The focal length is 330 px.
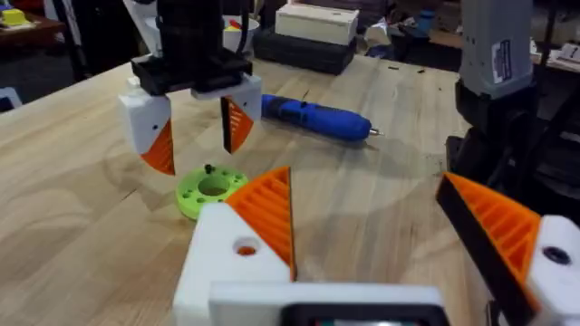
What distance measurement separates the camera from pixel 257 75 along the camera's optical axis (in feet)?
2.487

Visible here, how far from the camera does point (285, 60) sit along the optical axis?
818 millimetres

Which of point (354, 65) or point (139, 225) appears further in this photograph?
point (354, 65)

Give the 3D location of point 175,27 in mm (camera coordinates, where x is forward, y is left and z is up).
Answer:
(279, 95, 117)

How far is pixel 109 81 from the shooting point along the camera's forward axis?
667 millimetres

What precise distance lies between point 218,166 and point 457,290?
0.325 m

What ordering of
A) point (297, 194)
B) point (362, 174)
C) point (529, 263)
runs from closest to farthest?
point (529, 263) → point (297, 194) → point (362, 174)

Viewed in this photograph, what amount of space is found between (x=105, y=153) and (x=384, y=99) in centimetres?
53.4

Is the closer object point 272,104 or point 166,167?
point 166,167

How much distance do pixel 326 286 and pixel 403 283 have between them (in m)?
0.264

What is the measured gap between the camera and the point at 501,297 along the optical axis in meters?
0.140

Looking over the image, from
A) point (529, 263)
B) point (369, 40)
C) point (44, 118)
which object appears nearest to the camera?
point (529, 263)

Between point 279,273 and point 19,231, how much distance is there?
362 mm

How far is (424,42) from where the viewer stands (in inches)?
62.31

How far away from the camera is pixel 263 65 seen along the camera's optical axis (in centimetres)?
81.1

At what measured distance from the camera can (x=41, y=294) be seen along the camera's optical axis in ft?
0.966

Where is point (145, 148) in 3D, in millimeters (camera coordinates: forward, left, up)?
(336, 144, 19)

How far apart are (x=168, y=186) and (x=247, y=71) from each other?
0.188 meters

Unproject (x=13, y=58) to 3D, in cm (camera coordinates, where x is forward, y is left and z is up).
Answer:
(308.2, 256.1, 100.9)

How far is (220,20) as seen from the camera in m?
0.294

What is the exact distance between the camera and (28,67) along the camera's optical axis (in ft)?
9.604

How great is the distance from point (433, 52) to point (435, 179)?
4.329 ft

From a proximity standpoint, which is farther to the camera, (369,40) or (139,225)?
(369,40)
